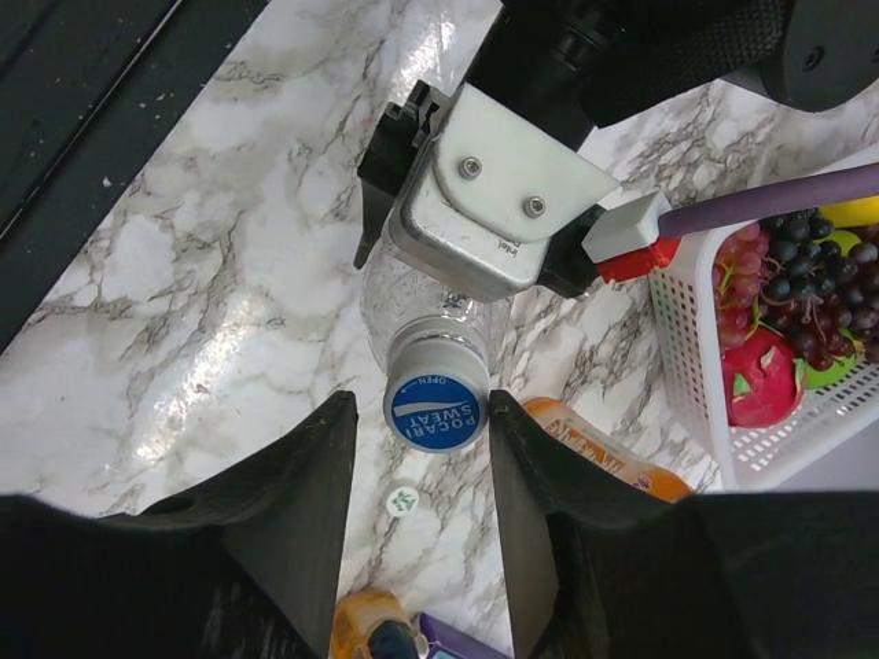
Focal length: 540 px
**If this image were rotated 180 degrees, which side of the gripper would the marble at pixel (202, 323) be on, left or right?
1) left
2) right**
2

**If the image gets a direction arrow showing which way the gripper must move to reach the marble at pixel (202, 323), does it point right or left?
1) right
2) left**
2

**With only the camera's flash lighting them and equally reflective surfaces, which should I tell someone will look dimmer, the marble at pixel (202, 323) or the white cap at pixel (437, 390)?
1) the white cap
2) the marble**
2

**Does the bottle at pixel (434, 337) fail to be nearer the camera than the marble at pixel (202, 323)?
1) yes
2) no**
2

